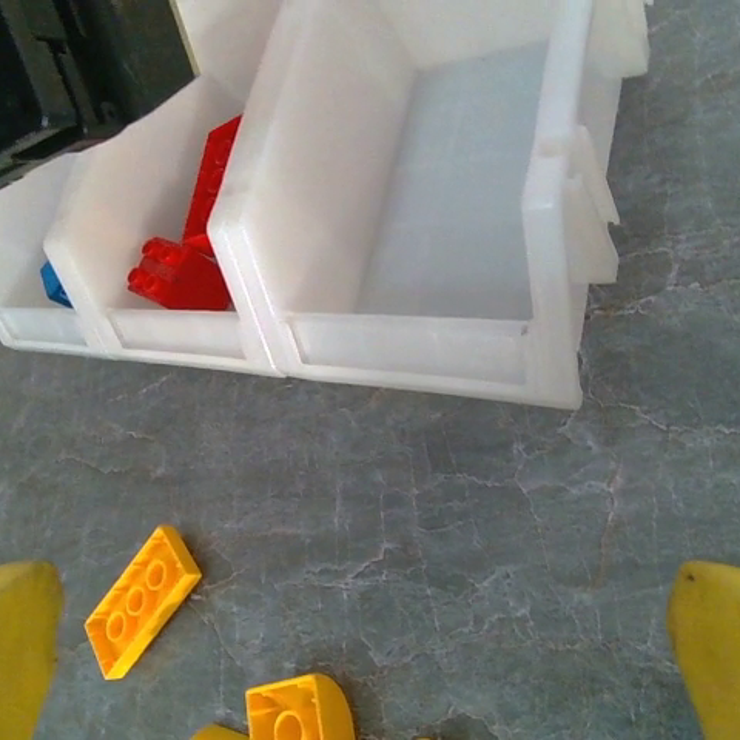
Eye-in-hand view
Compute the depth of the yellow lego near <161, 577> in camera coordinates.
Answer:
28.0 centimetres
